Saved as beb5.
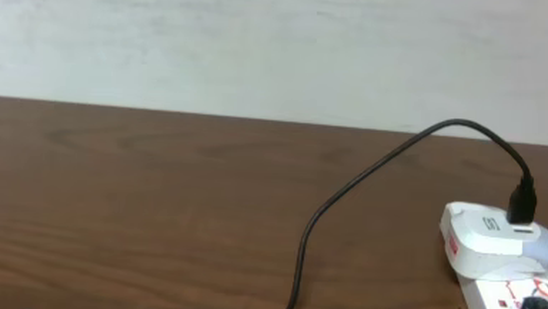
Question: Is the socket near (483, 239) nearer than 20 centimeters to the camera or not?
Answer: No.

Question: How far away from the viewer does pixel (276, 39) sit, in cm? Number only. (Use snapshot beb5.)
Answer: 57.9

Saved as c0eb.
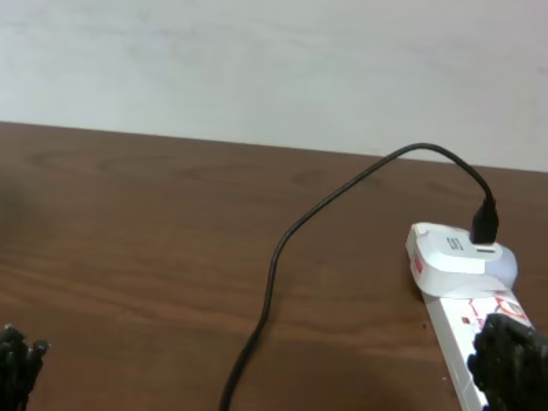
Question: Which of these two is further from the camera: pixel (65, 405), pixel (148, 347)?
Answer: pixel (148, 347)

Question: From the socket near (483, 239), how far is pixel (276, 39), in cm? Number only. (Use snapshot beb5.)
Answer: 35.8

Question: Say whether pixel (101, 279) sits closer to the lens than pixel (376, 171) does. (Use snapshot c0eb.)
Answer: Yes.

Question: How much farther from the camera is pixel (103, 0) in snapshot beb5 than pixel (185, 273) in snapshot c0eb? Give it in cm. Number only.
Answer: 20.9

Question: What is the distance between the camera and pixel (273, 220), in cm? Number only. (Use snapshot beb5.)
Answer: 41.8

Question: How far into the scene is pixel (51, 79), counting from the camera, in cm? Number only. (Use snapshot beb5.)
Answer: 63.9

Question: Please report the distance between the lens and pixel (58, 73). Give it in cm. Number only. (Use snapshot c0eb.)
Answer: 58.5

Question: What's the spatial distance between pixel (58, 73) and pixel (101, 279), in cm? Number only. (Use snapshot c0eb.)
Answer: 36.5

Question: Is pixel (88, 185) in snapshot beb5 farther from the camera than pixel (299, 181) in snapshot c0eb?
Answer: No.

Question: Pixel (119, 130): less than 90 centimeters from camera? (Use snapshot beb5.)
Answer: Yes.

